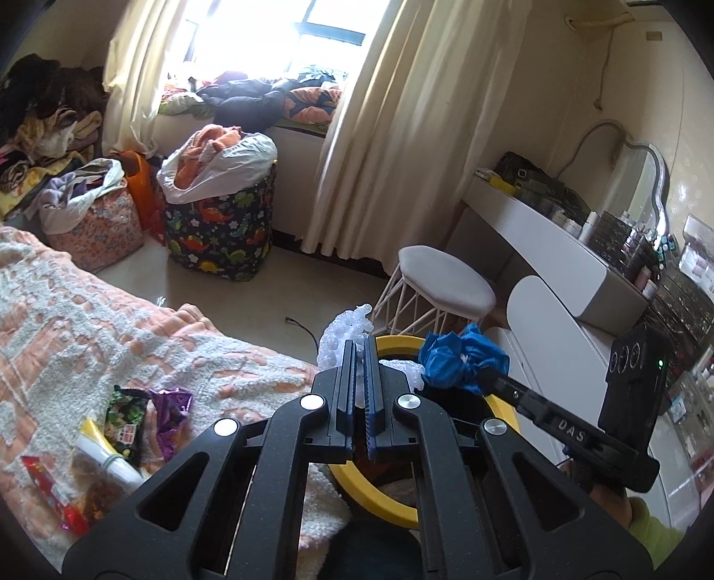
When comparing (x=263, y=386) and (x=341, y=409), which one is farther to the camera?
(x=263, y=386)

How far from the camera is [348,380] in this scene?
92mm

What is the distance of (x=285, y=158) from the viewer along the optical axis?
1188 mm

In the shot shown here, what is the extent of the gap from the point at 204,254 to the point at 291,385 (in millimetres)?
925

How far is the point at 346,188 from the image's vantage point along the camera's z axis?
1.138m

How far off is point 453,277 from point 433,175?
1.700ft

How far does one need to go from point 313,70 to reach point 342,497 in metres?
1.658

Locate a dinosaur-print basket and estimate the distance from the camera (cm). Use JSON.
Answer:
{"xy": [219, 232], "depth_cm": 95.0}

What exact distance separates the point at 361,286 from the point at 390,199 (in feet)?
1.511

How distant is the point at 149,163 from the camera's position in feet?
3.640

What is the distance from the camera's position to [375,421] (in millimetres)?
72

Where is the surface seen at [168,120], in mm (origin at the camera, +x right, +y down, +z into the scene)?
(-1043, -908, 1049)

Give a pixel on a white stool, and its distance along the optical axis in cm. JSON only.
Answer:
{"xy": [446, 288], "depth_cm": 74.7}

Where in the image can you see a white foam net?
[342, 330]

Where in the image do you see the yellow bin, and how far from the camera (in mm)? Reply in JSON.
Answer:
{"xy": [380, 496], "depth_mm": 186}

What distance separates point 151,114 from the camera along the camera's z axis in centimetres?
94.8

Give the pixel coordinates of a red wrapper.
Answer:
(49, 491)

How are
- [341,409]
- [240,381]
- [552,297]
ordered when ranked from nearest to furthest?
1. [341,409]
2. [240,381]
3. [552,297]

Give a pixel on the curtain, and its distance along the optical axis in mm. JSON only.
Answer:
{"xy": [393, 134], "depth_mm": 1036}

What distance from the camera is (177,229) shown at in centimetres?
92.9

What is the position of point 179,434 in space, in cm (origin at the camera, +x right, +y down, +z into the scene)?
(-15.4, 13.1, 17.7)

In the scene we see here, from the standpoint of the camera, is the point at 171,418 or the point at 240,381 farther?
the point at 240,381

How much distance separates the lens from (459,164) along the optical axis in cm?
109.3
